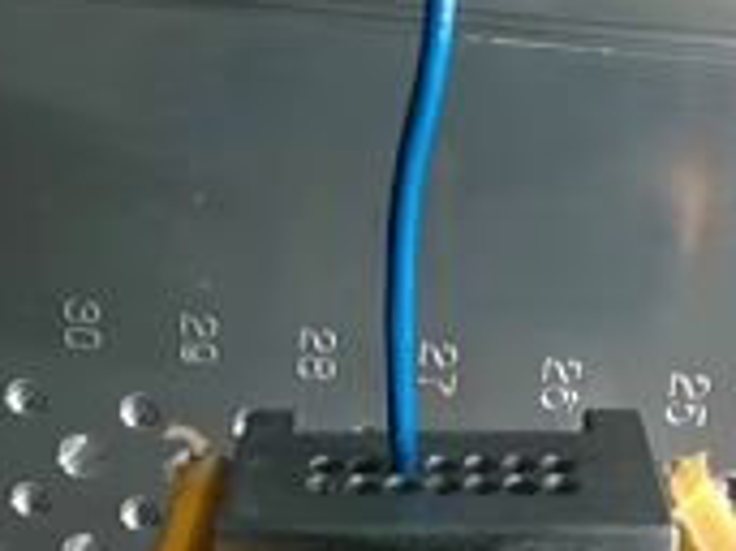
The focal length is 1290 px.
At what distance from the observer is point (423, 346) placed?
0.207m

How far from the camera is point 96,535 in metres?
0.231

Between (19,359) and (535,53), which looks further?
(19,359)

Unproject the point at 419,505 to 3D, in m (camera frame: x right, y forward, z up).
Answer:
(0.005, 0.114, -0.020)

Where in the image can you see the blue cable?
[411,204]

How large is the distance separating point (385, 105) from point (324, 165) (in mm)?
14

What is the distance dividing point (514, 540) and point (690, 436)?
101mm

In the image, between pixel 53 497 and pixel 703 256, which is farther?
pixel 53 497

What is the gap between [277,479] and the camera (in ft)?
0.390

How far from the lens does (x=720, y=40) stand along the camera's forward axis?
0.182m

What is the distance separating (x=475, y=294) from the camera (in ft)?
0.664

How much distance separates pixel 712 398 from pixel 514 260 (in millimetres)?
38

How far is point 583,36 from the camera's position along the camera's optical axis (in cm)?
18.6

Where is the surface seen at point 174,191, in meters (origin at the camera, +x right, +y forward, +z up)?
(-0.030, 0.206, 0.013)

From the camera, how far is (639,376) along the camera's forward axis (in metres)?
0.202

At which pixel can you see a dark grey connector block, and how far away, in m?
[441, 505], 0.114 m

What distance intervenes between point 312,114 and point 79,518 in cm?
8.6

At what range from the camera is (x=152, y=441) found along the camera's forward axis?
222 mm

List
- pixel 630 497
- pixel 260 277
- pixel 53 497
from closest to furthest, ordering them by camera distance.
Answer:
pixel 630 497
pixel 260 277
pixel 53 497
